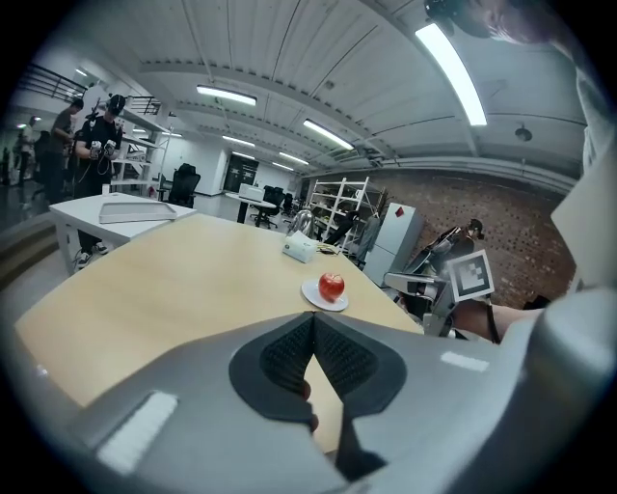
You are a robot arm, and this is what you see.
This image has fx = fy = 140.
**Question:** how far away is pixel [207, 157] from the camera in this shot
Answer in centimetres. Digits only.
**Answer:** 461.9

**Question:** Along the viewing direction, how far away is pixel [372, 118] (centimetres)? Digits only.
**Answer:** 203.2

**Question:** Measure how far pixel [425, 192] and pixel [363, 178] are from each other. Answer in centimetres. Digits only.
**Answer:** 199.0

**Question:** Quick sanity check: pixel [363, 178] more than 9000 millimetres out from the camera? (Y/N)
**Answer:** N

